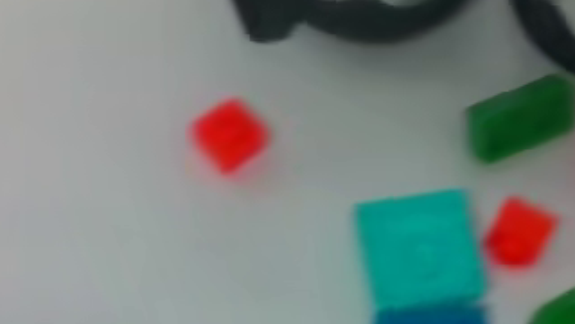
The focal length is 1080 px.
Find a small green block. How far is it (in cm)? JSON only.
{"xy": [518, 121], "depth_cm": 32.8}
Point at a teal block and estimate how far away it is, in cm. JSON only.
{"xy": [417, 243], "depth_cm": 30.2}
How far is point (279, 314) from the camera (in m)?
0.305
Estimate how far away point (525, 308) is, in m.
0.312
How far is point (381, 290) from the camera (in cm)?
29.7
